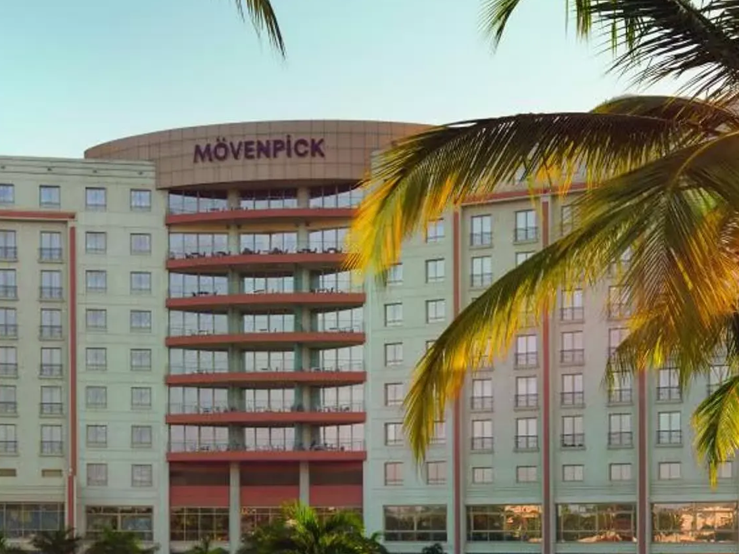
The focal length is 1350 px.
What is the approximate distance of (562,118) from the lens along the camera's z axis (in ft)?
39.5

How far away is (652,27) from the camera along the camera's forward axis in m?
11.9

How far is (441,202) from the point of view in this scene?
12293 mm

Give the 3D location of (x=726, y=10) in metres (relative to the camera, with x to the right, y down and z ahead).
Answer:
(3.08, -2.30, 11.73)

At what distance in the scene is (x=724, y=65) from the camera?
1187 cm

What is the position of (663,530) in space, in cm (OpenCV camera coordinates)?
(1635, 1416, 7478)

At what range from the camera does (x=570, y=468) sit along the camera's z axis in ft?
254

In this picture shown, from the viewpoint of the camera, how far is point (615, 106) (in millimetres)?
12965

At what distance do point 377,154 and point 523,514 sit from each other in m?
68.4

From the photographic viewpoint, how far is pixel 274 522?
1282 inches

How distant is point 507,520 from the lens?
3119 inches

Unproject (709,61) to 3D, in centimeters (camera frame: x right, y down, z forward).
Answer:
(298, -188, 1188)

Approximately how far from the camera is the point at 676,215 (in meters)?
10.5

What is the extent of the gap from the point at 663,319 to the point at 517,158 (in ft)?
8.01
